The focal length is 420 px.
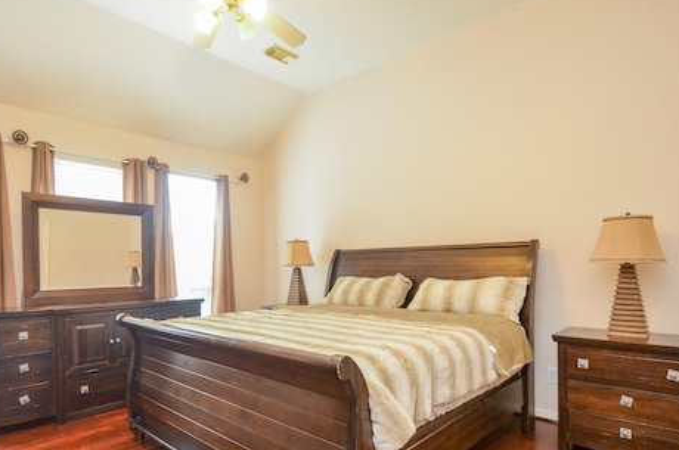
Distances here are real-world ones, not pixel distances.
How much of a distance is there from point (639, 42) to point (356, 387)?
10.0 ft

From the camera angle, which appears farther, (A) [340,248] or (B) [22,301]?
(A) [340,248]

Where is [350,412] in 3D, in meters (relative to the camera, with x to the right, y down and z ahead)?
(0.04, 0.71, 1.54)

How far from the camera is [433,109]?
405cm

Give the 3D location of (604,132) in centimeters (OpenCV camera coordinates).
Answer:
(184, -64, 314)

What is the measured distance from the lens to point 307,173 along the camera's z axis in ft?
16.7

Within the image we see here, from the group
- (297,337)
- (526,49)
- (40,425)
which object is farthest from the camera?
(526,49)

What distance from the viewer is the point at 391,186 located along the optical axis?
169 inches

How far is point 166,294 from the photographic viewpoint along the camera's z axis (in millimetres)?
4352

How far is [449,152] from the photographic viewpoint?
392 centimetres

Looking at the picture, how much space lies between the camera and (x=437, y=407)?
6.62 feet

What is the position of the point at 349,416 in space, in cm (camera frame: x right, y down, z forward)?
(3, 73, 155)

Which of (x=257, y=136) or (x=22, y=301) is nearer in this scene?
(x=22, y=301)

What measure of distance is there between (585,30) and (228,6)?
8.34 feet

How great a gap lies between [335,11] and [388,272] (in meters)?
2.29

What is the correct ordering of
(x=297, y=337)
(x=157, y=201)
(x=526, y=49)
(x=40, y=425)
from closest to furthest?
(x=297, y=337) → (x=40, y=425) → (x=526, y=49) → (x=157, y=201)

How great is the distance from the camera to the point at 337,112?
4833 mm

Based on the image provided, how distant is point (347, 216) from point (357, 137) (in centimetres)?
84

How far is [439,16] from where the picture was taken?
3692 mm

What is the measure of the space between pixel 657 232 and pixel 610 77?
1.12 meters

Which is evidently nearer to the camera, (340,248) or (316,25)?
(316,25)

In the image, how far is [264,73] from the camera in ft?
15.0

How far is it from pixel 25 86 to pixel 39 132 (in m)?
0.39
